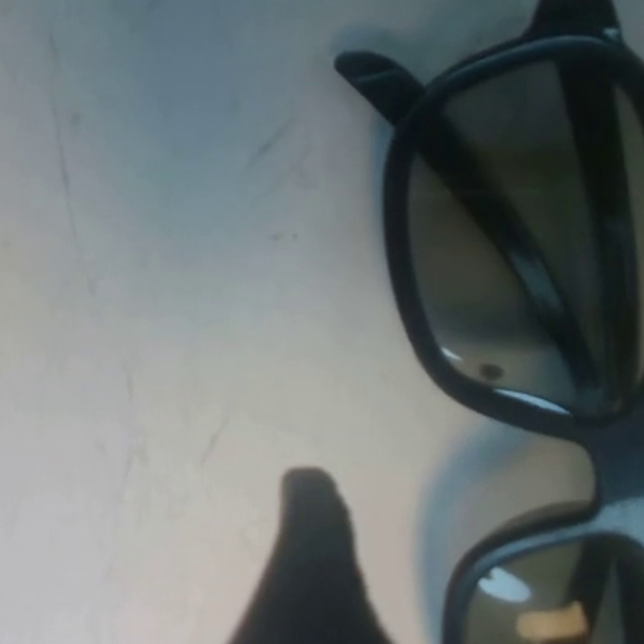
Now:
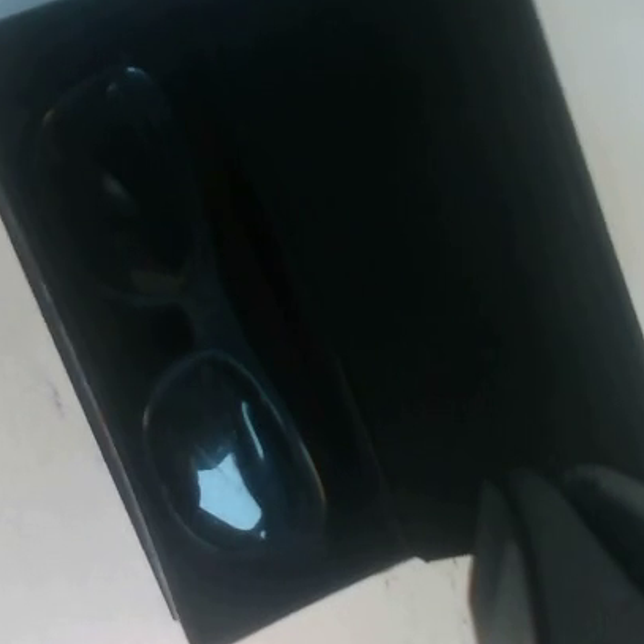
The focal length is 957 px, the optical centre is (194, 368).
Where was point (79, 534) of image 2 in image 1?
out of view
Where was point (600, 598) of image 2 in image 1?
on the gripper
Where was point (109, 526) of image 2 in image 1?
out of view
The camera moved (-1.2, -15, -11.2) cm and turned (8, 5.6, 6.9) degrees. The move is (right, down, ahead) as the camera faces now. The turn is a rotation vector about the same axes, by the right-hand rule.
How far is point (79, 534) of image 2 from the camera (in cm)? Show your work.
Match in image 1: out of view, so can't triangulate
Depth by eye ≈ 27.3 cm
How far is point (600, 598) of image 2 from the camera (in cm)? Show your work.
Match in image 1: it moves with the camera, so can't triangulate
Depth by eye ≈ 8.7 cm
